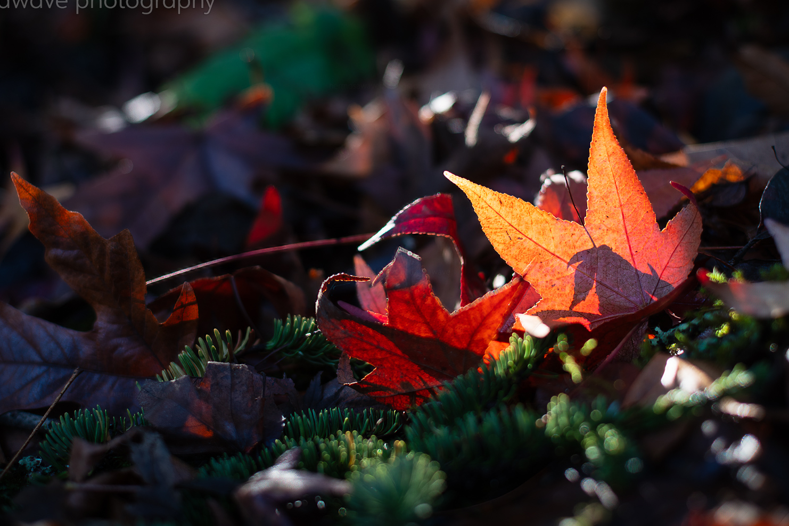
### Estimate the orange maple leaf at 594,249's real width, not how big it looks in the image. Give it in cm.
~8.1 centimetres

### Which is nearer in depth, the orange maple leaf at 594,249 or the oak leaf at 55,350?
The orange maple leaf

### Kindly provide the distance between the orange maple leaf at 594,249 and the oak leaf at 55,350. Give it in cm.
~19.2 centimetres

